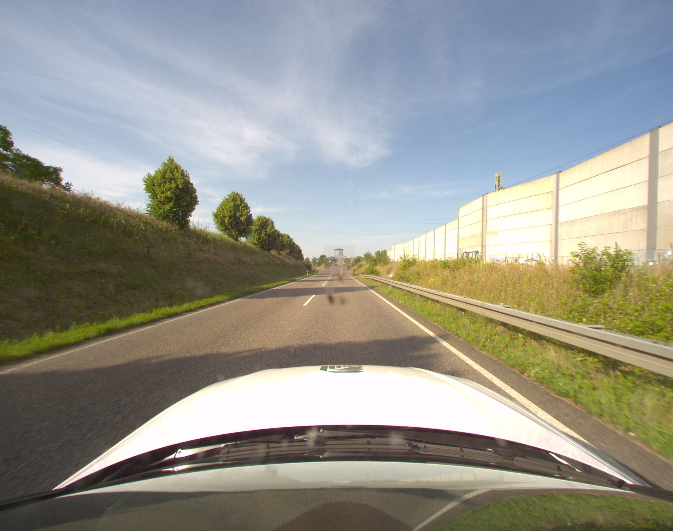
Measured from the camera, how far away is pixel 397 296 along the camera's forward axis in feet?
40.8

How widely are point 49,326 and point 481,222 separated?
24.8 m

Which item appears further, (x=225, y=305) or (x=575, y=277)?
(x=225, y=305)

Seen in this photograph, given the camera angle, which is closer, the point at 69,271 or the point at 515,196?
the point at 69,271

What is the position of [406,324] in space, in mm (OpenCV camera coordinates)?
(1871, 1542, 6908)

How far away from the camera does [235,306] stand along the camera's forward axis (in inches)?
423

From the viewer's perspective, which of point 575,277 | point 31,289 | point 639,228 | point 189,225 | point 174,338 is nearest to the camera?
point 174,338

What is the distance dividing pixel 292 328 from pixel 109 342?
12.7 ft

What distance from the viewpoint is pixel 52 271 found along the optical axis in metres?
9.58

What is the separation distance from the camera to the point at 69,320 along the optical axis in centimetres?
825

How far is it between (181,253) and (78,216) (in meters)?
5.82

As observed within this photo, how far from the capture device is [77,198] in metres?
16.1

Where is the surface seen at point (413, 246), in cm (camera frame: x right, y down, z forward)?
(1633, -401, 5506)

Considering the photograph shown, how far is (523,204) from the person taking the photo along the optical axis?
17674 millimetres

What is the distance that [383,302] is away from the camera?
11.3 metres

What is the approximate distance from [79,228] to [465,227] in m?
26.7

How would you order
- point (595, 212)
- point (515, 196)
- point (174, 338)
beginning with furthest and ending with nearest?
point (515, 196), point (595, 212), point (174, 338)

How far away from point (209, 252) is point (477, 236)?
23774 mm

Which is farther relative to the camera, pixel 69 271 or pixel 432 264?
pixel 432 264

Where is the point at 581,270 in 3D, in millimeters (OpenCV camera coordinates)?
(6797, 133, 7199)

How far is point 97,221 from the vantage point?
15.2m

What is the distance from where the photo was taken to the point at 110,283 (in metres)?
11.1

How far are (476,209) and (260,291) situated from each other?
1869 cm
